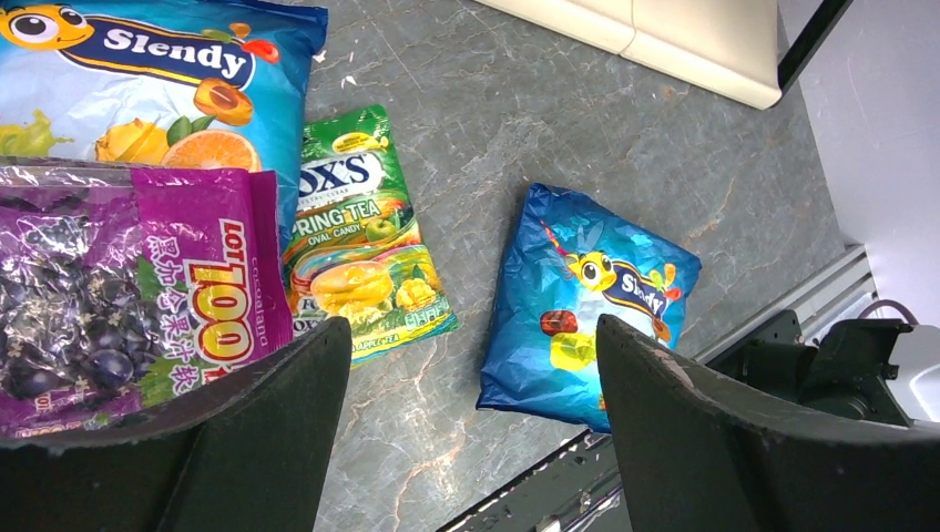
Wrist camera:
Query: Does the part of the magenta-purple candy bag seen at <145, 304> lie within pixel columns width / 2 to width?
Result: no
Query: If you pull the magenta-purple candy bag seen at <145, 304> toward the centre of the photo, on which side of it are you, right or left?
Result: right
